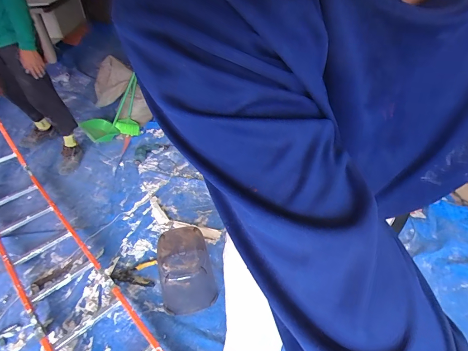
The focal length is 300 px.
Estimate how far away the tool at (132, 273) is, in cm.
149.4
